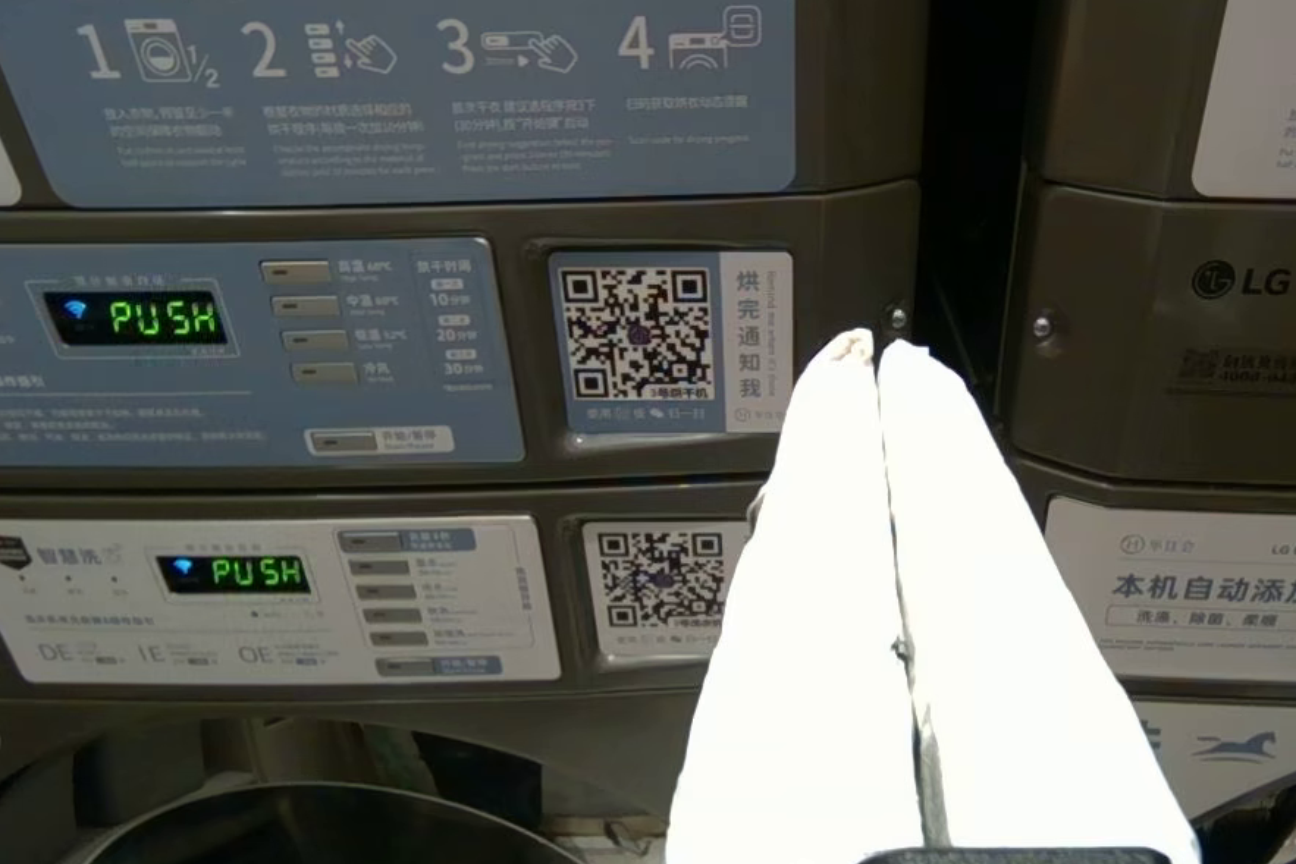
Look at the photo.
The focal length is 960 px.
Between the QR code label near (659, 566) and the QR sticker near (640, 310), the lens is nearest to the QR sticker.
